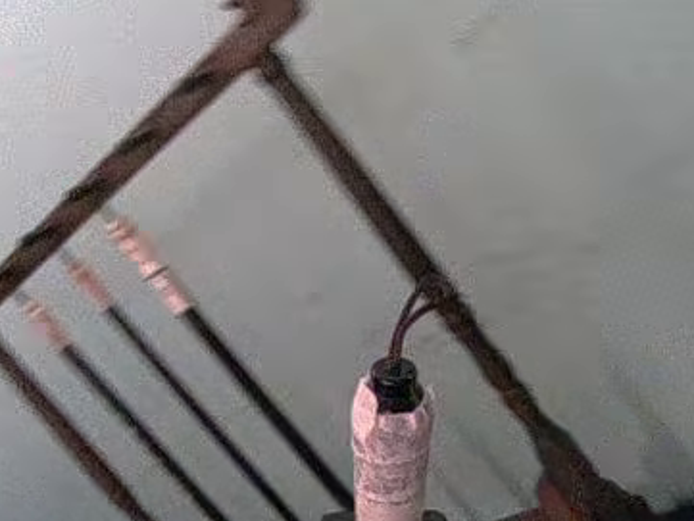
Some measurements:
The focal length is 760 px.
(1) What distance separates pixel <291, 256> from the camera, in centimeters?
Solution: 46.9 cm
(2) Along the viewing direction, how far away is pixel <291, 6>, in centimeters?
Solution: 27.1 cm
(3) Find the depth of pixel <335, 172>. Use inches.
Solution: 11.5 in
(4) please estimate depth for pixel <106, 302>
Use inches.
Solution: 14.2 in
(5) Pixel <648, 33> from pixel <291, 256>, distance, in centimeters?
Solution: 23.5 cm
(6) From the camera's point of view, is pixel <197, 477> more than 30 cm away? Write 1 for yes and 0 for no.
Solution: 1
